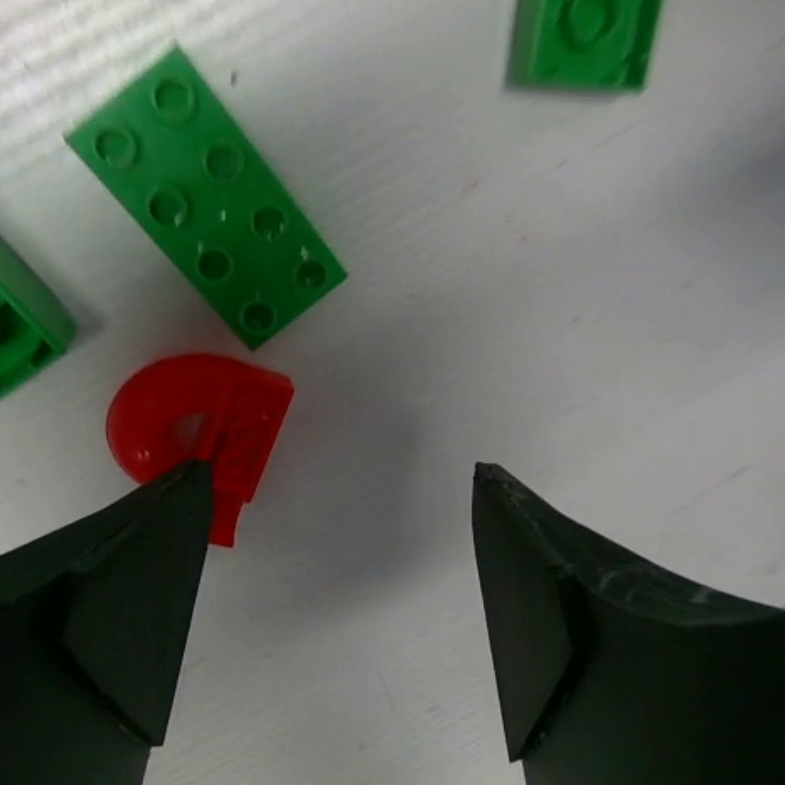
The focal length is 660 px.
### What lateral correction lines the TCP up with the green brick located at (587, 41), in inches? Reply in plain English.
Approximately 2.3 inches to the right.

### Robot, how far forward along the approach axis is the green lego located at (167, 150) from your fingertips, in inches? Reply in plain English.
2.0 inches from the fingertips.

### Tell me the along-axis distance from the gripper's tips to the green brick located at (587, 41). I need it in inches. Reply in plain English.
3.3 inches.

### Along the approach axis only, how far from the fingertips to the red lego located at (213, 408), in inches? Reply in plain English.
0.8 inches.

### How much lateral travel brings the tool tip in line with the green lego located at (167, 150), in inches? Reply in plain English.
1.5 inches to the left.

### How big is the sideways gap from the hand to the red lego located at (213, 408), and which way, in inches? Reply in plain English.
It's 1.3 inches to the left.

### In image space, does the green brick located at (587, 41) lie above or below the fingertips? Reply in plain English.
The green brick located at (587, 41) appears above the fingertips in the picture.

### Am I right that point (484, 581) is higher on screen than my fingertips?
No.

